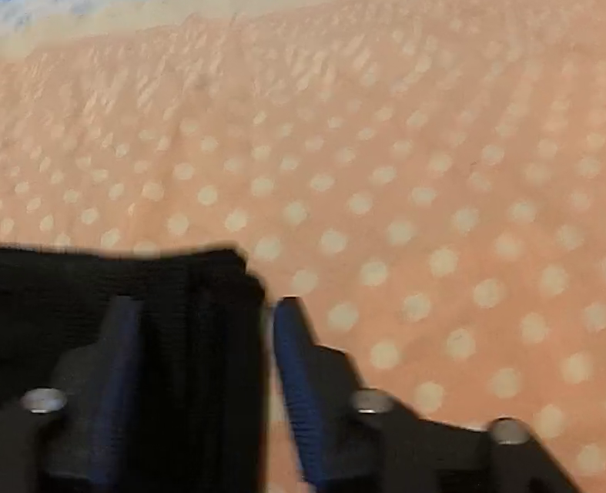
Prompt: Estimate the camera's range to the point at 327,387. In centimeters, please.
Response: I'd say 8.8 cm.

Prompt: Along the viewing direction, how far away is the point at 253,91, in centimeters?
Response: Maybe 24.7 cm.

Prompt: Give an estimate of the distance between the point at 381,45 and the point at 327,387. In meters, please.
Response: Straight line: 0.234 m.

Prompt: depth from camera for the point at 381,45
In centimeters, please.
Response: The depth is 26.7 cm.

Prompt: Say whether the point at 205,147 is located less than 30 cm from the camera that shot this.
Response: Yes

